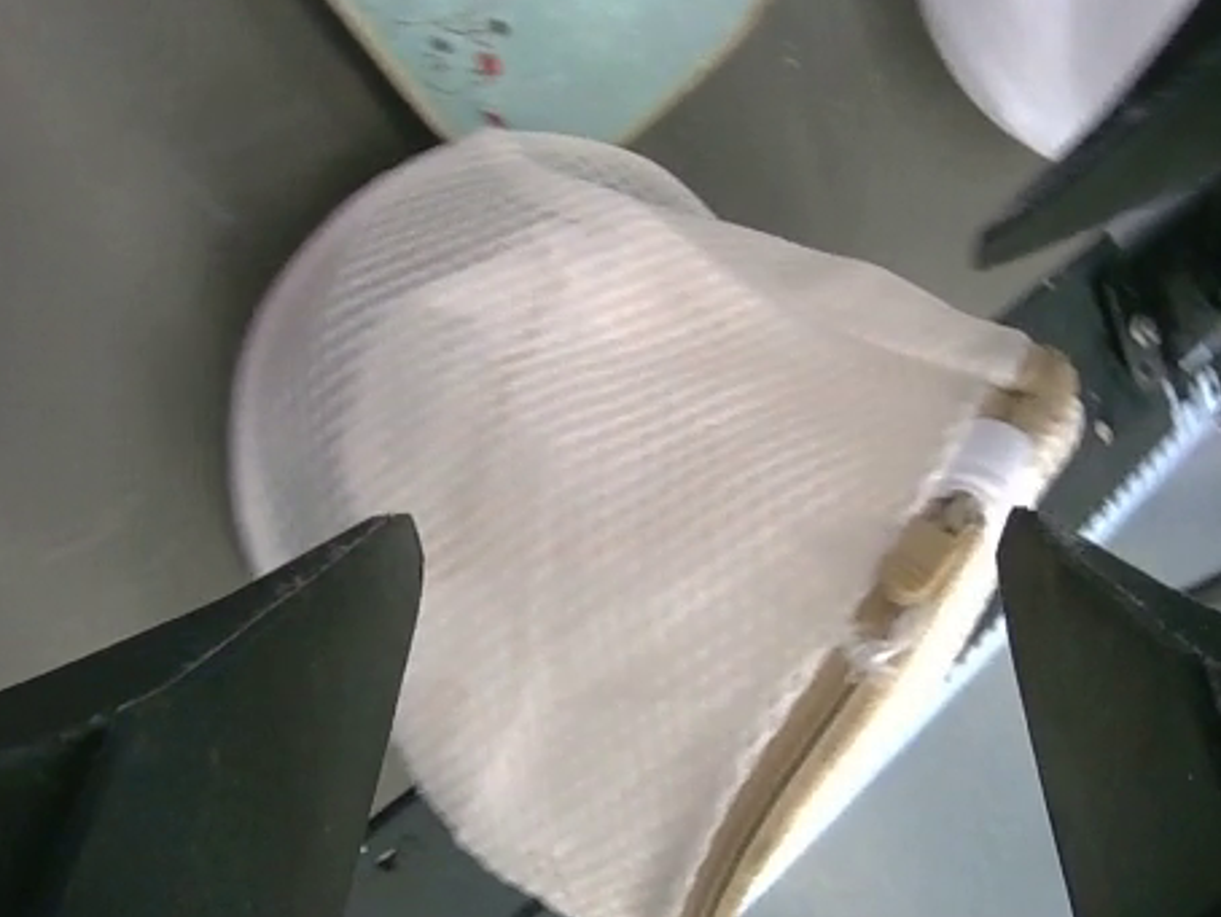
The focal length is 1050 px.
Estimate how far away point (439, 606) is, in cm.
22.2
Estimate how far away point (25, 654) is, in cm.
25.1
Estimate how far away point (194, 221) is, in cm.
26.3
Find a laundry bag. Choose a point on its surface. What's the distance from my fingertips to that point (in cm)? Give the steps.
Where the fingertips would meet: pixel (703, 540), depth ~ 14.9 cm
Laundry bag: pixel (711, 469), depth ~ 21.0 cm
Forward = object depth - fingertip depth = 21.0 - 14.9 = 6.1 cm
Right of the fingertips ~ 0.2 cm
Down from the fingertips ~ -0.6 cm
Total distance = sqrt(forward**2 + right**2 + down**2) = sqrt(6.1**2 + 0.2**2 + (-0.6)**2) = 6.1 cm
